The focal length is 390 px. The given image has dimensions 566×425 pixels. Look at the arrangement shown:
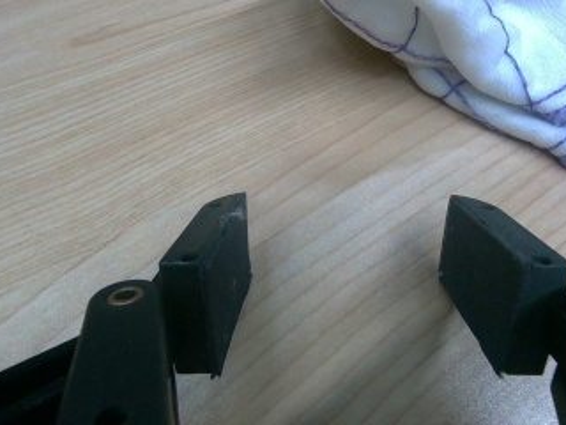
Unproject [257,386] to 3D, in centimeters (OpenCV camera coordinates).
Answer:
(-0.6, 4.2, 9.4)

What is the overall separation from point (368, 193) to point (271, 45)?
7.8cm

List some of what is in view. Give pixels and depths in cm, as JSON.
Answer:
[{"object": "cloth", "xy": [545, 66], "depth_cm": 11.5}]

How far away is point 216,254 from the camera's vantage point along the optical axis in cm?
7.2

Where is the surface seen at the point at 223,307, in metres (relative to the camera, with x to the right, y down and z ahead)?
(-0.011, 0.018, 0.075)

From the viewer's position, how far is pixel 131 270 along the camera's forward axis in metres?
0.11

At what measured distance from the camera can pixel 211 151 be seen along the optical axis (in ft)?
0.43

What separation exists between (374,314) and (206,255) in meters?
0.05

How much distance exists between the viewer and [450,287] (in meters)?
0.10

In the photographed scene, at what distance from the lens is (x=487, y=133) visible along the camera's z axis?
0.418ft

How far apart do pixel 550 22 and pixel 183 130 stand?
0.13m

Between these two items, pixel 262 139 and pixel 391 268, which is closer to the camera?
pixel 391 268

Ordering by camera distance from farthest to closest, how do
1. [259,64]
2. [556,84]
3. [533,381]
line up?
1. [259,64]
2. [556,84]
3. [533,381]

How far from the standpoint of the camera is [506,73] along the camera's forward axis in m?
0.12

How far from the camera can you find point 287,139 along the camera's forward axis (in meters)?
0.13

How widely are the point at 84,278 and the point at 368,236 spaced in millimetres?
81

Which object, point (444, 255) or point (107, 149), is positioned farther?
point (107, 149)

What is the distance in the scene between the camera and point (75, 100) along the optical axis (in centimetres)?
14.5
